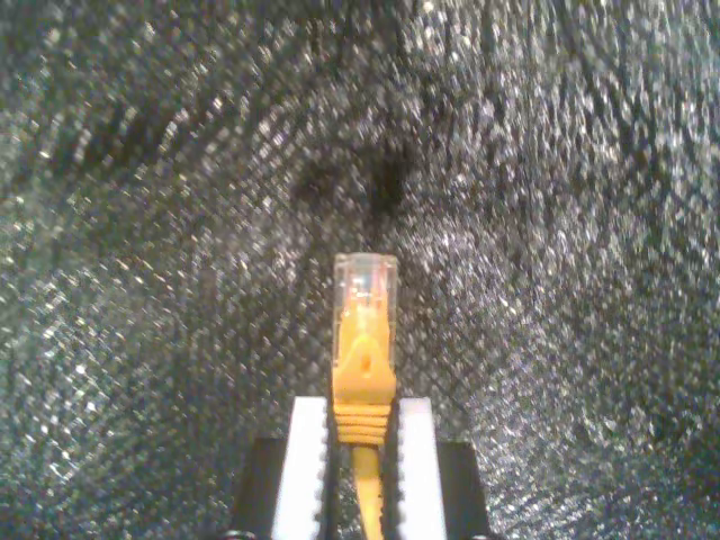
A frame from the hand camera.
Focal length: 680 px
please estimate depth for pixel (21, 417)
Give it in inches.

The depth is 14.1 in.

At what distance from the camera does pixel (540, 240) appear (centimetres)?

Depth: 34.6 cm.

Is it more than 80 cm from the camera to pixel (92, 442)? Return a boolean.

False

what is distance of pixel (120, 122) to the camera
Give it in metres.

That's 0.357 m.

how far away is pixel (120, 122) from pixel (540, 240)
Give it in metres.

The distance is about 0.224 m.

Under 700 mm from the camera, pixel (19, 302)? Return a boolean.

True

